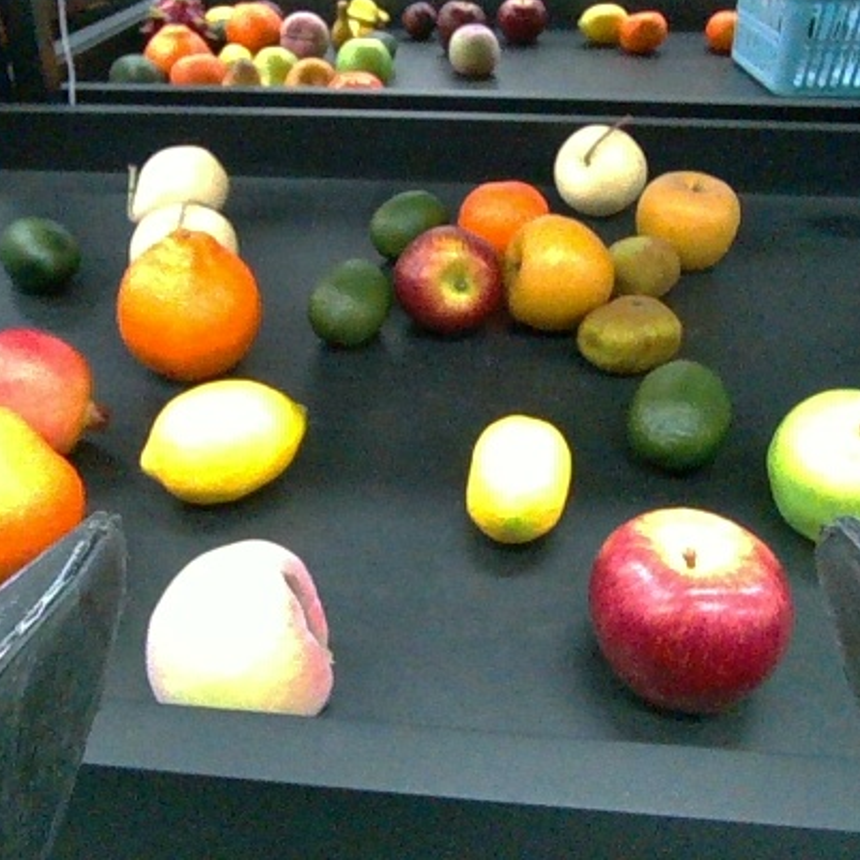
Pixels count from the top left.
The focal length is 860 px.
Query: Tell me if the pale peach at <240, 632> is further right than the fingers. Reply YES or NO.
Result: NO
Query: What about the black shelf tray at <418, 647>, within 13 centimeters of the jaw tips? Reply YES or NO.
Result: NO
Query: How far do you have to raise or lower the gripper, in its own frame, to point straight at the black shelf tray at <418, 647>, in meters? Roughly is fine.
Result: down by 0.26
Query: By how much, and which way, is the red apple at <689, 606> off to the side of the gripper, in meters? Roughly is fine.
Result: right by 0.11
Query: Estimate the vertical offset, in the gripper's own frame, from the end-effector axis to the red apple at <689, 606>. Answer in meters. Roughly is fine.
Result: down by 0.19
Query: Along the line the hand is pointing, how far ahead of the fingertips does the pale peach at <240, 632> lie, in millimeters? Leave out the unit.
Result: 160
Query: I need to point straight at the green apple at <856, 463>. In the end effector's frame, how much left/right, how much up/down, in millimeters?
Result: right by 225, then down by 192
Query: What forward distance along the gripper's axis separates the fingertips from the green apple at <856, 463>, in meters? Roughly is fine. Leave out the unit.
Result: 0.27
